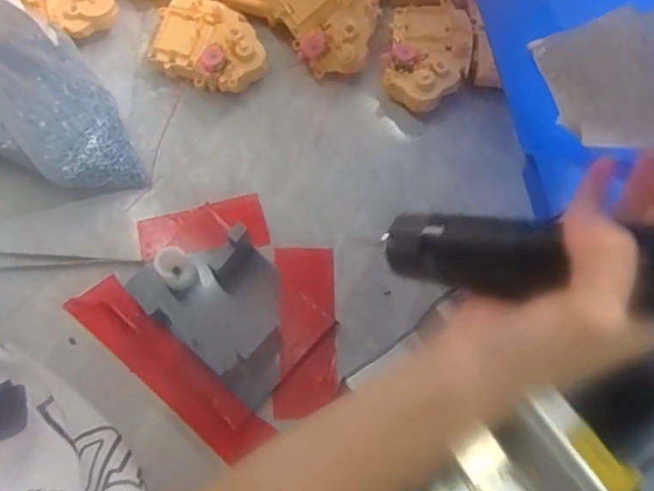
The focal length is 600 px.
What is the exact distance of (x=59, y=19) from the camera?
0.510m

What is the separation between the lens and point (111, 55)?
53.6cm

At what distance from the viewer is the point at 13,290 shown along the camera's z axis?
458 mm

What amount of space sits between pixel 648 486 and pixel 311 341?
265mm

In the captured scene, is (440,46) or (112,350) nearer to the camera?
(112,350)

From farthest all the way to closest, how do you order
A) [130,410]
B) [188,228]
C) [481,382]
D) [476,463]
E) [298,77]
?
[298,77], [188,228], [130,410], [476,463], [481,382]

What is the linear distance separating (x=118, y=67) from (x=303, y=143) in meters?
0.185

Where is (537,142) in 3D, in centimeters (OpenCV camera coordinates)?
(14.0, -6.9, 40.0)

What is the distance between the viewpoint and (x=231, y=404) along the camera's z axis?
42.3 centimetres

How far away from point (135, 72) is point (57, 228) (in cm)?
15.9

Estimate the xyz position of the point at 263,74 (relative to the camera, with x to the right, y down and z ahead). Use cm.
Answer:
(-5.6, -15.0, 52.5)

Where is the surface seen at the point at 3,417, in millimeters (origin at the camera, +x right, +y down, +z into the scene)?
(-156, 83, 285)

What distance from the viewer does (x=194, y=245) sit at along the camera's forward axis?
1.548 ft

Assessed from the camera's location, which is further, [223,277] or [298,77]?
[298,77]

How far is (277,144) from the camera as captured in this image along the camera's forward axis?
509 mm

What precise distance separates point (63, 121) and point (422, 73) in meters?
0.290

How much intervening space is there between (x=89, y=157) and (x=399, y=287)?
0.858 ft

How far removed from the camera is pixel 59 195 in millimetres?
483

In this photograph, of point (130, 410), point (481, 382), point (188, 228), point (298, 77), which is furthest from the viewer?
point (298, 77)

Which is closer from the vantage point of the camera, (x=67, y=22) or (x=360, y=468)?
(x=360, y=468)

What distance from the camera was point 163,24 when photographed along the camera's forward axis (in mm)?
526

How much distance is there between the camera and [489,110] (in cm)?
52.7
